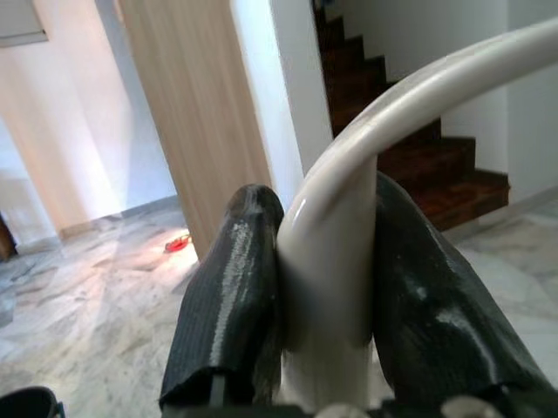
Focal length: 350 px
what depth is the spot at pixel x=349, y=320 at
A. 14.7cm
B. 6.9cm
B
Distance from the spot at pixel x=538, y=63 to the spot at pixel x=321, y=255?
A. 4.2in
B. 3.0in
B
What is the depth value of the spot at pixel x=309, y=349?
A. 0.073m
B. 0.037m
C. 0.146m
A
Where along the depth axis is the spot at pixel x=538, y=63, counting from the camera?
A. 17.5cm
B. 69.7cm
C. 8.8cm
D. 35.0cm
C
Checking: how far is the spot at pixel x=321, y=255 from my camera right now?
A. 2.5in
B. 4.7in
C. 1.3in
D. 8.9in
A
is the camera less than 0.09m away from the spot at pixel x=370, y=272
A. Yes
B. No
A
